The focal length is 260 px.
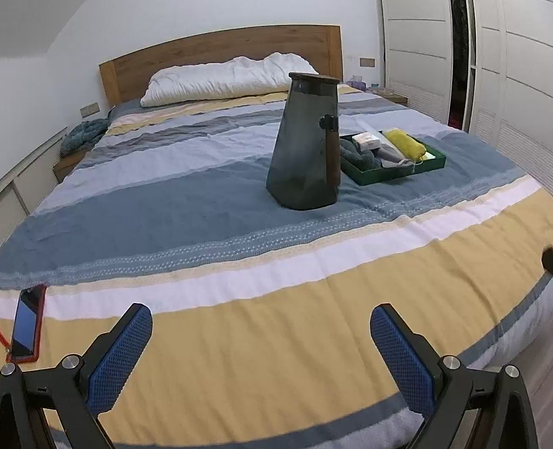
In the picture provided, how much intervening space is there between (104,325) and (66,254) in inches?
8.53

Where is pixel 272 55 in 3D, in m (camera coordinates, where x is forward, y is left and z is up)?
(1.444, 0.010, 1.085)

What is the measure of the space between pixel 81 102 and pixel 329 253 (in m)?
1.999

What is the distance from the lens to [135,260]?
0.360 meters

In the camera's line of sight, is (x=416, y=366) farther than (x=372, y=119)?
No

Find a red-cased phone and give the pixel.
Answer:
(28,321)

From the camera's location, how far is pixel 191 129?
0.956 m

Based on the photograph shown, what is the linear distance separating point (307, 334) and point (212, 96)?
1.398 m

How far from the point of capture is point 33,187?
3.307ft

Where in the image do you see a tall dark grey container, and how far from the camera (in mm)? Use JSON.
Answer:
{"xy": [306, 142], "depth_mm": 422}

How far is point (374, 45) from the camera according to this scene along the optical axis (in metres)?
1.819

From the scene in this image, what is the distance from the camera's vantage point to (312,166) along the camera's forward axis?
16.93 inches

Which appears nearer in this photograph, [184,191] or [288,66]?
[184,191]

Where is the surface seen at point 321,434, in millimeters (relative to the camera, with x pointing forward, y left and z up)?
(180, -45, -190)

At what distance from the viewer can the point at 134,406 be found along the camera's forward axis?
19.4 centimetres

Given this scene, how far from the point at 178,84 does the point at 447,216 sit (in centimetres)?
141.7

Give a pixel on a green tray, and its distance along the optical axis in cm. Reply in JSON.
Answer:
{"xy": [397, 174], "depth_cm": 52.8}

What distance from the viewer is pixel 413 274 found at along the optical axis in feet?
1.060

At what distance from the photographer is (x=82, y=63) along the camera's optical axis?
1.196 meters

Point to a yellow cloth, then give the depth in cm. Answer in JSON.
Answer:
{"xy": [407, 144], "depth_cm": 62.0}

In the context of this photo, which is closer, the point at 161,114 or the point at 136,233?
the point at 136,233
